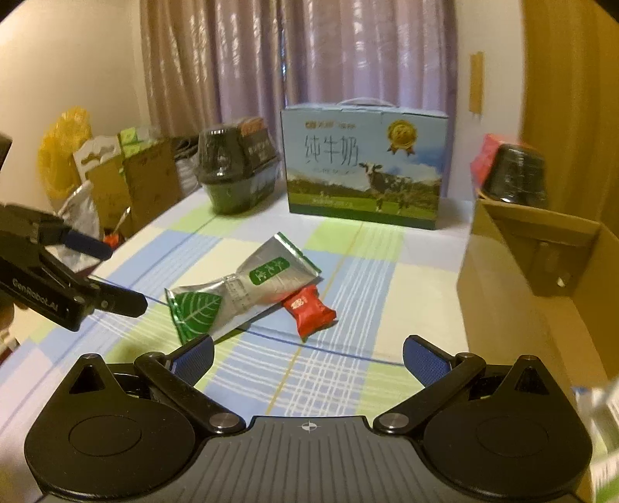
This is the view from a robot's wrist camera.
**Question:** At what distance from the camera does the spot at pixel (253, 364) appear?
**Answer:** That's 28.3 cm.

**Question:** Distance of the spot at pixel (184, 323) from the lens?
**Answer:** 30.3 cm from the camera.

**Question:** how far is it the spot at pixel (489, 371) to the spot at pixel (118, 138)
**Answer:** The distance is about 173.6 cm.

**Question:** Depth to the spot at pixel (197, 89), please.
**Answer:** Roughly 133.7 cm from the viewpoint.

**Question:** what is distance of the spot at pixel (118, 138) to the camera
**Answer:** Looks like 121.2 cm.

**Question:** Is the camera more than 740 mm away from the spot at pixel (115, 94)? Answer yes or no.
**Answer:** yes

